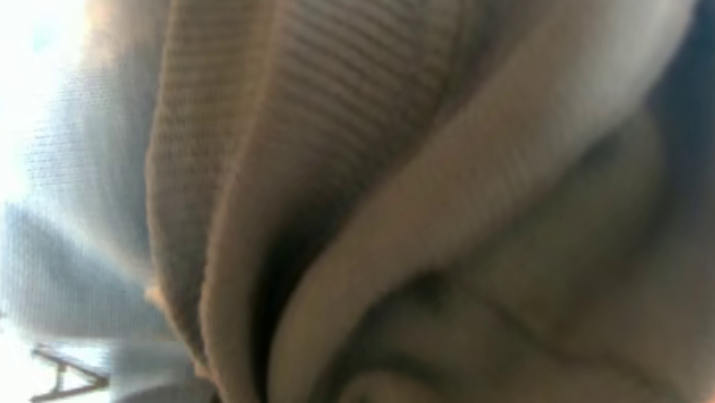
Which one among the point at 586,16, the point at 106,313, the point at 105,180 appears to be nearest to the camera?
the point at 586,16

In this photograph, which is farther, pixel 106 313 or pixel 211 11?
pixel 106 313

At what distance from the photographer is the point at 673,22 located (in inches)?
3.27

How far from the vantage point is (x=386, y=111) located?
0.086 metres

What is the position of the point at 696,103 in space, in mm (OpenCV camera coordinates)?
(58, -17, 89)

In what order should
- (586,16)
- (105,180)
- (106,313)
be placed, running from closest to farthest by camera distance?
(586,16) < (105,180) < (106,313)

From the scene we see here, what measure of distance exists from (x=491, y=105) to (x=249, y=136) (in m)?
0.042

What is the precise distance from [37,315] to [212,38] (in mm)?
89

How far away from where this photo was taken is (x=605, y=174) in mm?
94

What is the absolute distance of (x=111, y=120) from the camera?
0.106 m

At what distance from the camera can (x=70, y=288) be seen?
0.127 m

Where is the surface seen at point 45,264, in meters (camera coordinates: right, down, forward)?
(-0.077, 0.016, 0.124)

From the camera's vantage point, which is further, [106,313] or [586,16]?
[106,313]

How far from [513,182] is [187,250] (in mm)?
61

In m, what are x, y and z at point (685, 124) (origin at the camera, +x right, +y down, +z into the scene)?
(0.057, -0.014, 0.090)

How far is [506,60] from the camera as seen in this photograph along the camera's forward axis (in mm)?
84

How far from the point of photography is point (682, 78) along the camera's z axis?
0.289 feet

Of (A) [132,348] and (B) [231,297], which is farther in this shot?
(A) [132,348]

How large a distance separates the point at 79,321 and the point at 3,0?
0.079 meters

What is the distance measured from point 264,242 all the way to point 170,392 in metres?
0.075

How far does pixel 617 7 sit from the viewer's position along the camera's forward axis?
0.080 meters

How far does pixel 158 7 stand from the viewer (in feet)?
0.311
